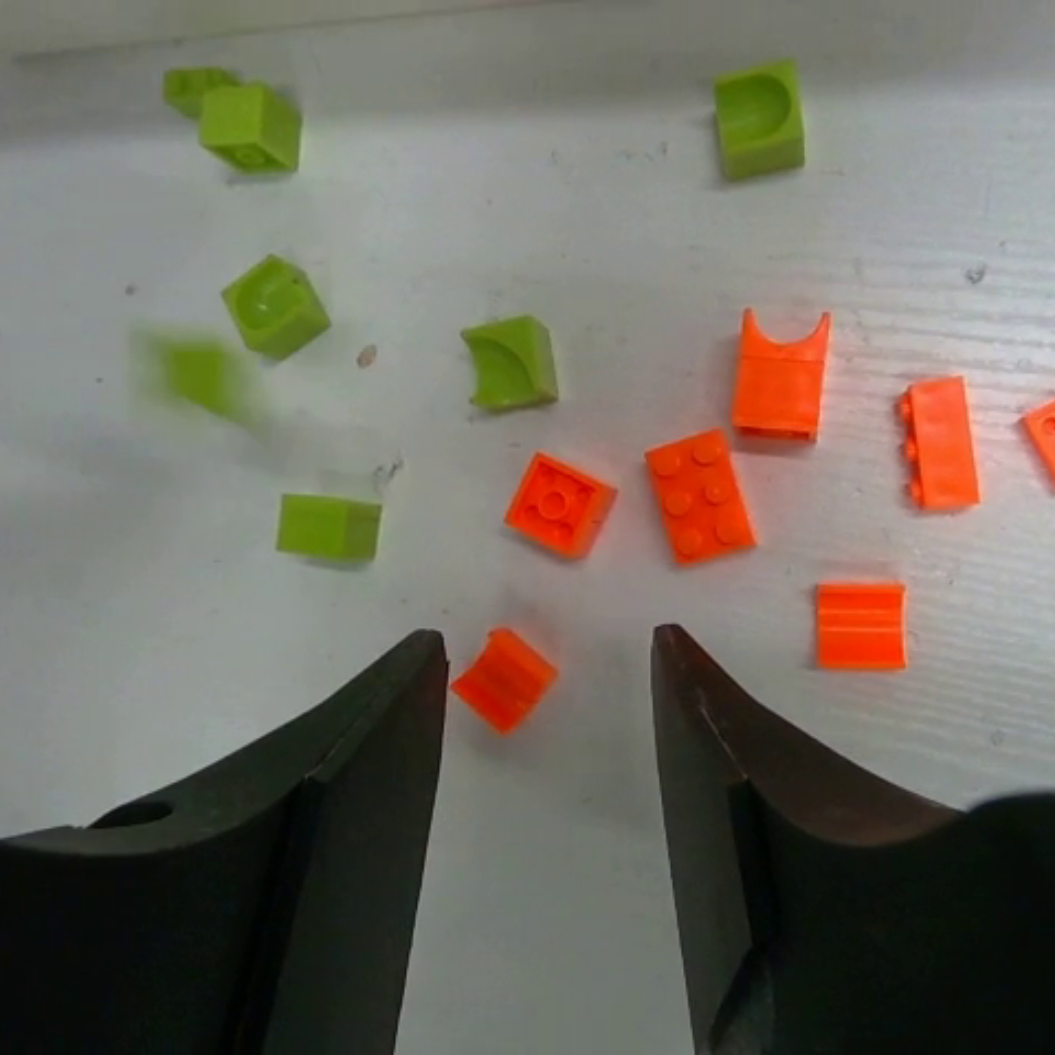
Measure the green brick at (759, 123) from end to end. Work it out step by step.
True span ~ 1.9 cm
Edges: (752, 69), (767, 171)
Apparent span = sqrt((767 - 752)**2 + (171 - 69)**2) = 103 px
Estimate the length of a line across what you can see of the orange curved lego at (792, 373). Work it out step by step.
True span ~ 1.5 cm
Edges: (739, 367), (822, 377)
Apparent span = sqrt((822 - 739)**2 + (377 - 367)**2) = 84 px
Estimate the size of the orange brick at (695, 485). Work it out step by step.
True span ~ 2.3 cm
Edges: (683, 441), (716, 555)
Apparent span = sqrt((716 - 683)**2 + (555 - 441)**2) = 119 px
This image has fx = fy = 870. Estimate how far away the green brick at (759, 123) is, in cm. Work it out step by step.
Depth = focal length * true span / apparent span = 870 * 1.9 / 103 = 16.0 cm
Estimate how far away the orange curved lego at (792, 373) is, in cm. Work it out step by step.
Depth = focal length * true span / apparent span = 870 * 1.5 / 84 = 15.5 cm
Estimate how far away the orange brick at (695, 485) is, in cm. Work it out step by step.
Depth = focal length * true span / apparent span = 870 * 2.3 / 119 = 16.8 cm
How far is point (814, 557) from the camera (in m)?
0.172
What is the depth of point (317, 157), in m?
0.203
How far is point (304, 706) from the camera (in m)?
0.202
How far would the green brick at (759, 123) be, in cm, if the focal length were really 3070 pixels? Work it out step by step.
Depth = focal length * true span / apparent span = 3070 * 1.9 / 103 = 56.6 cm
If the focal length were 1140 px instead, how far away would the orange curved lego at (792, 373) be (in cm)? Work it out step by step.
Depth = focal length * true span / apparent span = 1140 * 1.5 / 84 = 20.4 cm
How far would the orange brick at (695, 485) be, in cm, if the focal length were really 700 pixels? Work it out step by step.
Depth = focal length * true span / apparent span = 700 * 2.3 / 119 = 13.5 cm
